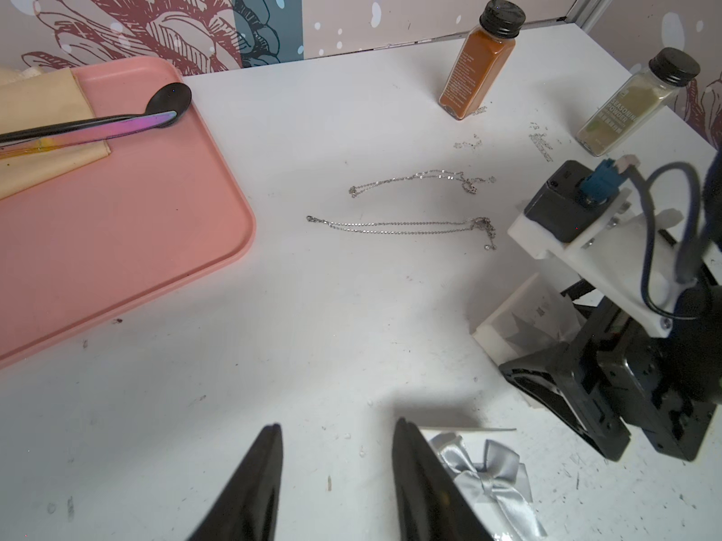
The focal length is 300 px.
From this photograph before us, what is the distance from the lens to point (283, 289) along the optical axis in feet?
0.84

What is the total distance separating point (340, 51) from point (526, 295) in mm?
404

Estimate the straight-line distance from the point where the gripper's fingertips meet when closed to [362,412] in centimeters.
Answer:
14.5

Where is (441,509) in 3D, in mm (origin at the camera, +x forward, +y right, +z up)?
(65, 16, -46)

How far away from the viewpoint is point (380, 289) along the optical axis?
27.7cm

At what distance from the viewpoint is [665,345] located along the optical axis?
17.5 centimetres

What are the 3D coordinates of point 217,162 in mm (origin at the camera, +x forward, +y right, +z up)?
(289, -143, 100)

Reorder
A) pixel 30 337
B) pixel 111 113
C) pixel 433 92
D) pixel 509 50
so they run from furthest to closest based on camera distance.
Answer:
pixel 433 92 > pixel 509 50 > pixel 111 113 > pixel 30 337

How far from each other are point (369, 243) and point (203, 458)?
20.6 centimetres

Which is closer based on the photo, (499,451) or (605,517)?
(499,451)

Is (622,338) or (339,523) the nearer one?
(622,338)

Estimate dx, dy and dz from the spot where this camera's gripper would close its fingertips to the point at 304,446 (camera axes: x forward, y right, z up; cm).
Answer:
(11.8, -3.3, -6.7)

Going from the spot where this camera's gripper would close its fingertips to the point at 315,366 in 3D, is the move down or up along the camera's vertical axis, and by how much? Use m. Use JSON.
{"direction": "down", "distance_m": 0.022}

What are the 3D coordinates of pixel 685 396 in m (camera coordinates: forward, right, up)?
(0.177, 0.171, -0.063)

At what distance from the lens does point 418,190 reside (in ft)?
1.10

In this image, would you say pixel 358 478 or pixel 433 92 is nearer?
pixel 358 478

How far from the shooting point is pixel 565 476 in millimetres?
246

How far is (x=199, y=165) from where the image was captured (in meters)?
0.28

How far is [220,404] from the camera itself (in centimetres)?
21.2

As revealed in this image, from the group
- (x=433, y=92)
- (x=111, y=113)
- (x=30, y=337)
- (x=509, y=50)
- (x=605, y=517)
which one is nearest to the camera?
(x=30, y=337)

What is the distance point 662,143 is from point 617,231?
1.439ft

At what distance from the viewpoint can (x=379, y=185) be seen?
328mm

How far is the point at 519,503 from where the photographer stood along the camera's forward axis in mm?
193

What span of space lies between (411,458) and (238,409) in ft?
0.57

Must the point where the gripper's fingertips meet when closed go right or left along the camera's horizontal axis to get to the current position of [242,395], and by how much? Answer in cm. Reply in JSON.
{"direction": "left", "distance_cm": 8.0}

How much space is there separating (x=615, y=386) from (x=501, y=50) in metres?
0.32

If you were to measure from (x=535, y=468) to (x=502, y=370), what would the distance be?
0.226ft
